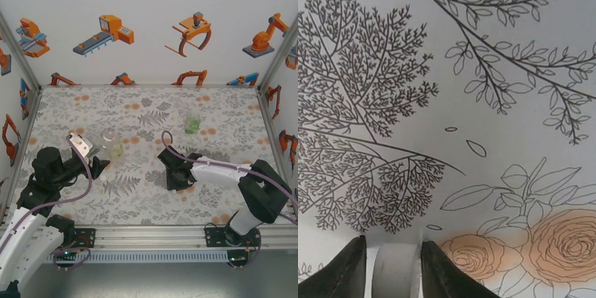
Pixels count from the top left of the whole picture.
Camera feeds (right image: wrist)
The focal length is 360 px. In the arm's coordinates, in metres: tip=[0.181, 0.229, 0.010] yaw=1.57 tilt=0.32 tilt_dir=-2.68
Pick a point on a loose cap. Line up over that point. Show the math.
Loose cap: at (395, 282)
Spot straight below the gripper: (392, 247)
Gap right in the image ≈ 0.004 m
Gap up in the image ≈ -0.003 m
Image right, in the arm's axes = (cos(yaw), sin(yaw)) = (cos(1.57), sin(1.57)) = (0.001, 1.000)
Image up, in the arm's axes = (-sin(yaw), cos(yaw)) = (-1.000, 0.001)
Move = gap right · image right + gap up · image up = 0.004 · (0.001, 1.000) + (-0.003) · (-1.000, 0.001) = (0.003, 0.004) m
New position = tip + move = (0.181, 0.229) + (0.003, 0.004) = (0.184, 0.233) m
Length of the move = √(0.003² + 0.004²) = 0.005 m
Lined up before moving (within 0.02 m)? 0.005 < 0.02, so yes
